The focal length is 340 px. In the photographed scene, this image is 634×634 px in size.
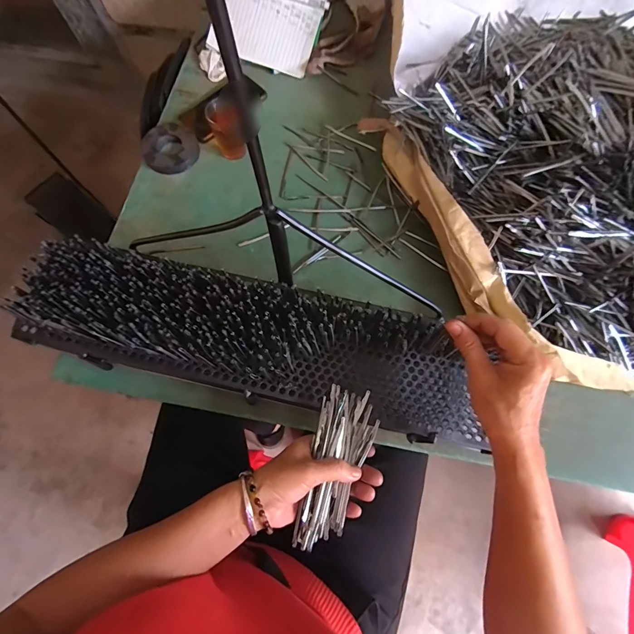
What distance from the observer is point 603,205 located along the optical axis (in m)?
0.443

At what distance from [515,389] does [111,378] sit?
0.497 metres

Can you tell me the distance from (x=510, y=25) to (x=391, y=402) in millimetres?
847

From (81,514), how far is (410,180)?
126.1 centimetres

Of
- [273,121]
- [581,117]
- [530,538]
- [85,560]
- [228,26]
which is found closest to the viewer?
[228,26]

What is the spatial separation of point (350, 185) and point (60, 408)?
110.2 centimetres

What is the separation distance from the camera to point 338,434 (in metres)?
0.371

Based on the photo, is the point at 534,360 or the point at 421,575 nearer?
the point at 534,360

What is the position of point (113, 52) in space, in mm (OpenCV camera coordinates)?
(-726, -943, 1226)

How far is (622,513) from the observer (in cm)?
97.7

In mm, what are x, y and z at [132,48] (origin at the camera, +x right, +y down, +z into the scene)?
(-642, -936, 1197)

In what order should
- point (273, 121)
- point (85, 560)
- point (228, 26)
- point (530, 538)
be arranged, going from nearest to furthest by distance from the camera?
point (228, 26), point (530, 538), point (85, 560), point (273, 121)

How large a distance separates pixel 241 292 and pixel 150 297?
4.11 inches

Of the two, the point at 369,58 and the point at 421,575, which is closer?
the point at 369,58

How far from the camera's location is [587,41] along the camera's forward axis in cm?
49.8

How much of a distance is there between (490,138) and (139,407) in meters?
1.107

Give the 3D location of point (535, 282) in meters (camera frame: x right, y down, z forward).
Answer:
(0.312, -0.049, 0.489)

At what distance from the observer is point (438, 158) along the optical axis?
0.516m

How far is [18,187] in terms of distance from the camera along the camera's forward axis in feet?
4.353

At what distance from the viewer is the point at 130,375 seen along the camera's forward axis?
0.488 meters

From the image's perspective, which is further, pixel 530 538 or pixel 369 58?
pixel 369 58

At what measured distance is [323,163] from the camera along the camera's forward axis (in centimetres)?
61.6

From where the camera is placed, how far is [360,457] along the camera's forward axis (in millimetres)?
374
